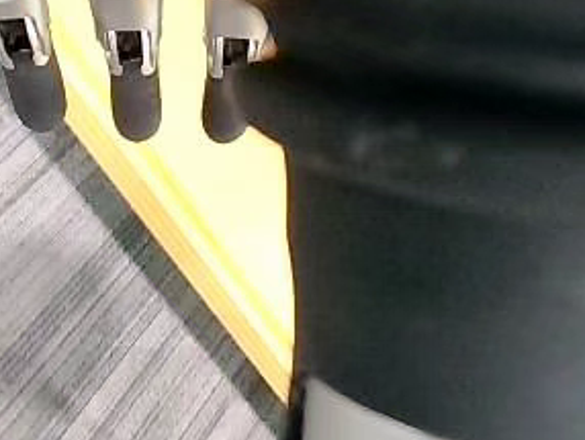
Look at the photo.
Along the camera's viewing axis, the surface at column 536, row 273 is 2.3 inches out.
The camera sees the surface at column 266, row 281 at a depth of 20.3 inches.
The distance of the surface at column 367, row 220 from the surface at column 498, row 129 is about 0.5 inches.
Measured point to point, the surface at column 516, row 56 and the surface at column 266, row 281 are 18.3 inches apart.
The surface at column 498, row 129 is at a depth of 2.2 inches.
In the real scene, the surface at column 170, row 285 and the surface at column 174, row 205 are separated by 8.6 inches, point to point.
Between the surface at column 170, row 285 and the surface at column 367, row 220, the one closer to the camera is the surface at column 367, row 220.
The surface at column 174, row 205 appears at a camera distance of 18.4 inches.
